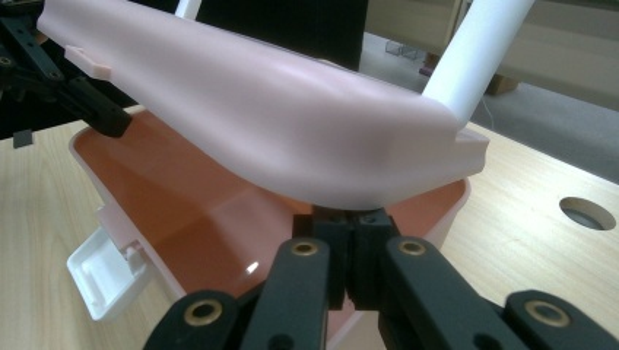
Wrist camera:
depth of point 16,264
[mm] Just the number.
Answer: 282
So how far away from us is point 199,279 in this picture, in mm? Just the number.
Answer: 270
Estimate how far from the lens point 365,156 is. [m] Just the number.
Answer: 0.078
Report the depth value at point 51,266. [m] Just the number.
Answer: 0.283
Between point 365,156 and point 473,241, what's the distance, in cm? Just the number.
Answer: 28.2
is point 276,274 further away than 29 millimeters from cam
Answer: Yes.
